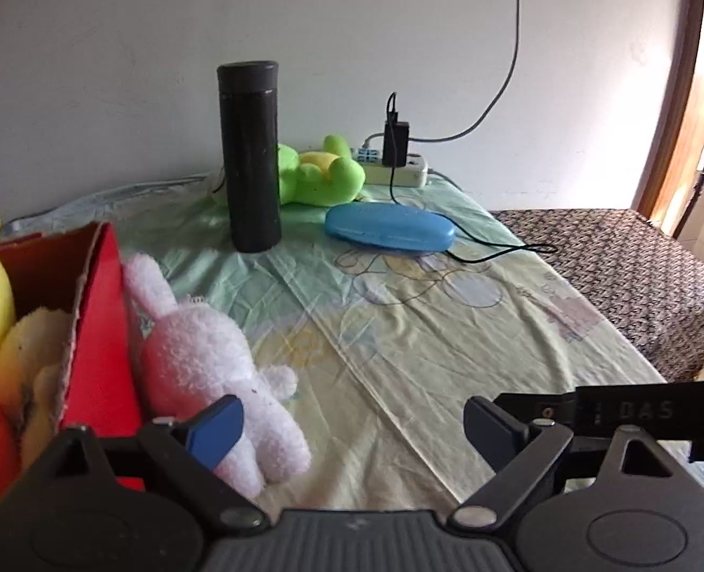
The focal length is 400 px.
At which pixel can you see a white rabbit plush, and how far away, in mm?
[219,361], 218 mm

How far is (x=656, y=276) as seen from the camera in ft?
2.340

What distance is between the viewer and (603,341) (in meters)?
0.338

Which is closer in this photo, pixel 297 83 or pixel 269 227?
pixel 269 227

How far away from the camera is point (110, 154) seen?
51.9cm

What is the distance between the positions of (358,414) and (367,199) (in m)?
0.349

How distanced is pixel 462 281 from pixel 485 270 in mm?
43

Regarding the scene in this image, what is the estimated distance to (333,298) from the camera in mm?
367

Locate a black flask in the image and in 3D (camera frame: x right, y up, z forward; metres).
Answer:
(248,155), at (-0.101, 0.128, 0.365)

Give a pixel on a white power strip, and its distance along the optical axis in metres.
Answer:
[401, 174], 0.577 metres

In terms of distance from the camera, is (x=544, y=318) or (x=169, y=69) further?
(x=169, y=69)

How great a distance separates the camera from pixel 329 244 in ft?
1.452

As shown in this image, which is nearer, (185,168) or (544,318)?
(544,318)

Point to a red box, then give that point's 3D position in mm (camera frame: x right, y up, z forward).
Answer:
(101, 334), at (-119, -22, 162)

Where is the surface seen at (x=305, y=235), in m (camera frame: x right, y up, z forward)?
(-0.054, 0.059, 0.457)

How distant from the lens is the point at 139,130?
0.519 m

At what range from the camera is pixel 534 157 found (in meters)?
0.828

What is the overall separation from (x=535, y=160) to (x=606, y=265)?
297 mm

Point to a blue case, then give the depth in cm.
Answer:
(388, 227), 43.9 cm

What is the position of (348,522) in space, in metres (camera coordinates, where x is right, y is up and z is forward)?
(-0.001, -0.038, 0.056)

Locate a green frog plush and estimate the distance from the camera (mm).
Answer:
(318, 171), 470 mm

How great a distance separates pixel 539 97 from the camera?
733 mm

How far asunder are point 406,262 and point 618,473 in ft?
1.218
